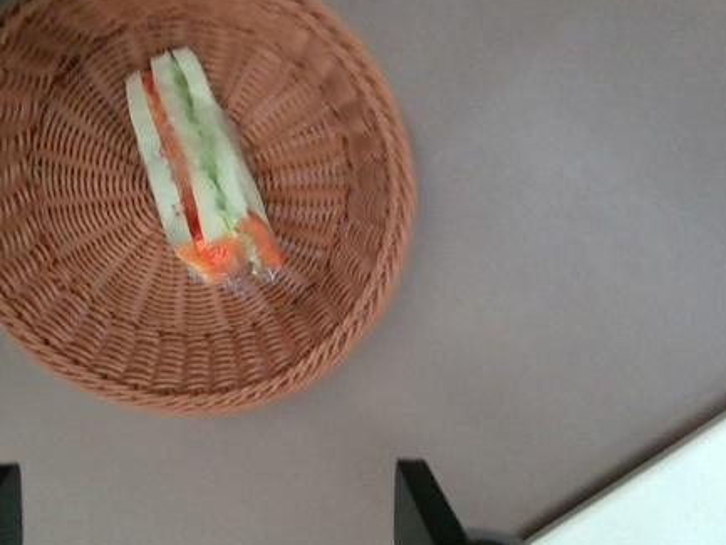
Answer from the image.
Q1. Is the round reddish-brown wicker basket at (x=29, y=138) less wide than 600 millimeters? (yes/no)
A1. Yes.

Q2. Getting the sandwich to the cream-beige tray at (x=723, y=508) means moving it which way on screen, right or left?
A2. Right.

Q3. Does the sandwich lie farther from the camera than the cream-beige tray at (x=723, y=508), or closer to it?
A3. Closer.

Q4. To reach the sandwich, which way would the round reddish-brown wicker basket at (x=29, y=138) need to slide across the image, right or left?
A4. Right.

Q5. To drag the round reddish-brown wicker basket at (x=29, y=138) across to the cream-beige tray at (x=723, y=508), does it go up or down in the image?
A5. Down.

